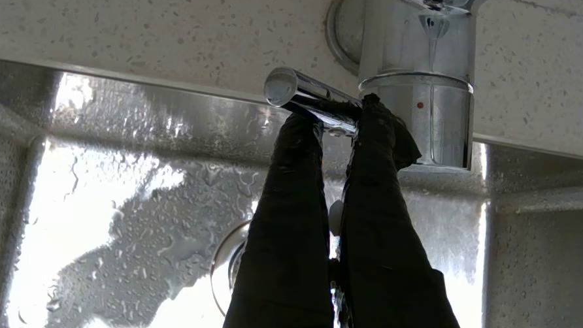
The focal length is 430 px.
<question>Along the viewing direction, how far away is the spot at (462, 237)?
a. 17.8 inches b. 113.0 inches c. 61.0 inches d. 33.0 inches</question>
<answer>a. 17.8 inches</answer>
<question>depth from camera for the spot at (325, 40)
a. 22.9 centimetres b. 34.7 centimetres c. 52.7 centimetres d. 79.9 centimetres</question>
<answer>a. 22.9 centimetres</answer>
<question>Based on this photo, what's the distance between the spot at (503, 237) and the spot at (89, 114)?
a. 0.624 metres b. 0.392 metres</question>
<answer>b. 0.392 metres</answer>
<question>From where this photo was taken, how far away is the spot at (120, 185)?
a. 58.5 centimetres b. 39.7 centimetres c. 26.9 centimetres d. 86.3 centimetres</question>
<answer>b. 39.7 centimetres</answer>
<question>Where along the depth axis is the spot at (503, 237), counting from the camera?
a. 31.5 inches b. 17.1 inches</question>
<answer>b. 17.1 inches</answer>
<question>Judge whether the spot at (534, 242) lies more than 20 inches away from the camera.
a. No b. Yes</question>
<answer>a. No</answer>
